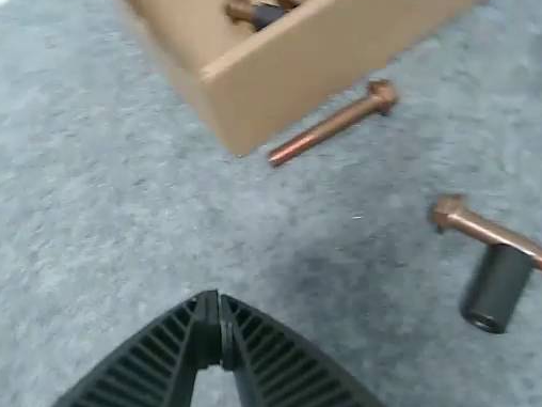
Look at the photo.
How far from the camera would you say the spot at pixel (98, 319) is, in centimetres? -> 24.0 centimetres.
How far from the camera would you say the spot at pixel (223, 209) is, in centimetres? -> 25.8 centimetres.
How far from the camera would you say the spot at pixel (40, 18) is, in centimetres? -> 36.6 centimetres.
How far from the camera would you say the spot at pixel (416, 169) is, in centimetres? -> 25.1 centimetres.
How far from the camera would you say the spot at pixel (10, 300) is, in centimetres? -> 25.3 centimetres.
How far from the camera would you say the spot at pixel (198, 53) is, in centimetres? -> 31.4 centimetres.
